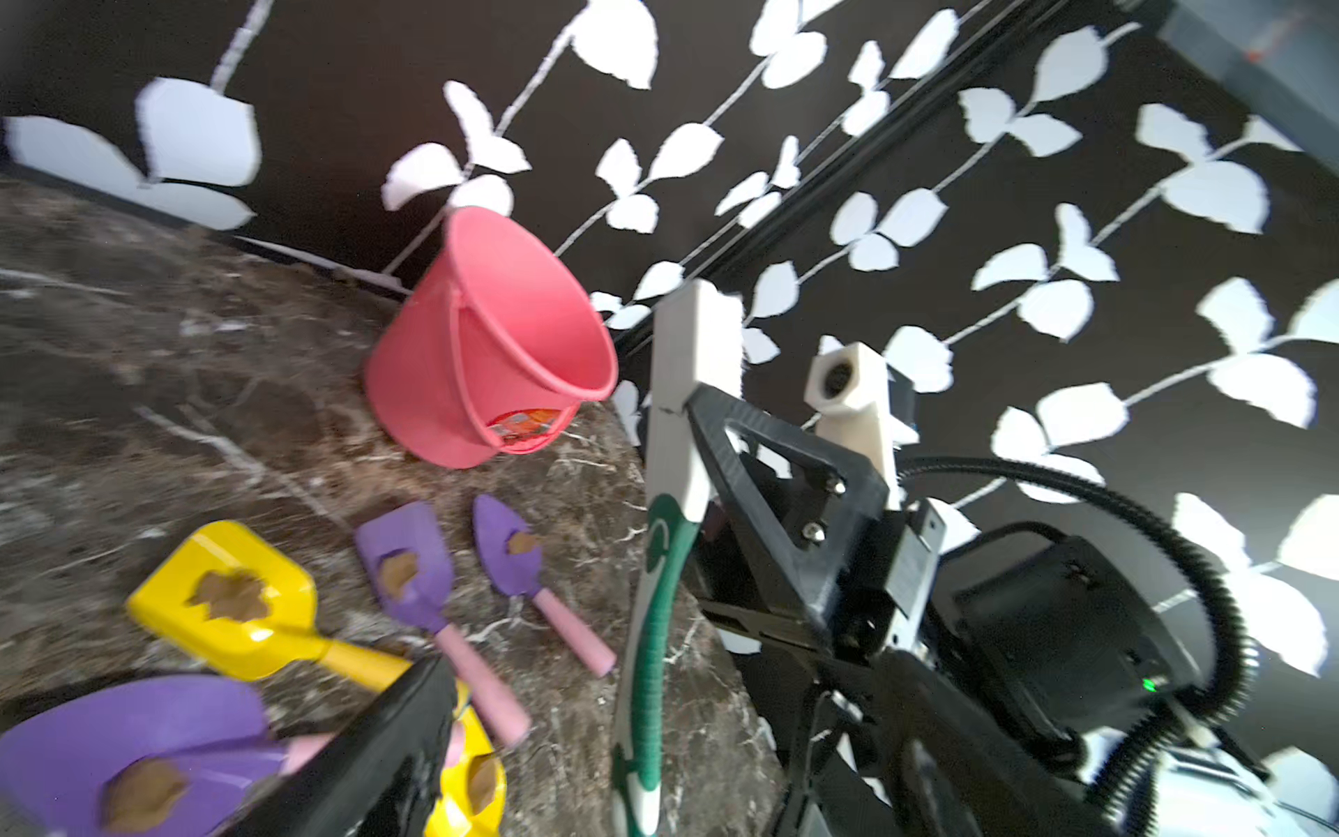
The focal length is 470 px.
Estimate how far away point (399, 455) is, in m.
0.455
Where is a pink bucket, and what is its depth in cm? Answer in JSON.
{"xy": [490, 358], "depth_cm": 38.4}
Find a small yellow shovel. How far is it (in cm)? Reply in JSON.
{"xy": [230, 600], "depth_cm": 28.4}
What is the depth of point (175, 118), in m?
0.367
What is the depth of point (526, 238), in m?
0.508
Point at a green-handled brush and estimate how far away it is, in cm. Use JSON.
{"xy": [699, 318], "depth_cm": 18.9}
